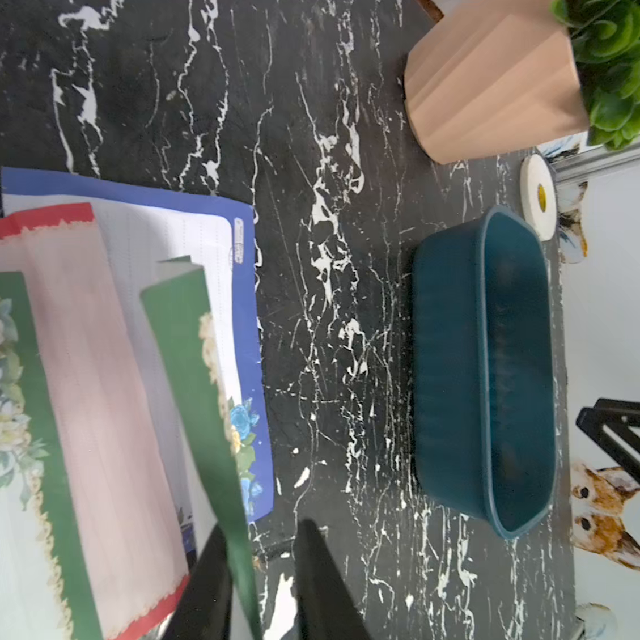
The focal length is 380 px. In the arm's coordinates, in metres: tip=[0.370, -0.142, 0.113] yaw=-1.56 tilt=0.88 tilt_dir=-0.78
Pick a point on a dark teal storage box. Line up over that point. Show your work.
Dark teal storage box: pixel (481, 309)
Going straight down, the gripper lands at: (132, 471)
Offset right in the picture ~ 0.232 m
Offset up in the picture ~ 0.081 m
Picture right, in the arm's axes = (cos(yaw), sin(yaw)) = (cos(-1.56), sin(-1.56)) = (0.011, -1.000)
Picture up, in the arm's axes = (-sin(yaw), cos(yaw)) = (1.000, 0.011)
Move = offset right * picture right + offset up * picture up = 0.232 * (0.011, -1.000) + 0.081 * (1.000, 0.011) = (0.084, -0.231) m
New position = tip + move = (0.370, -0.142) + (0.084, -0.231) = (0.454, -0.373) m
Distance to move = sqrt(0.084**2 + (-0.231)**2) = 0.246 m
Lined up before moving (within 0.02 m)? 0.246 >= 0.02, so no
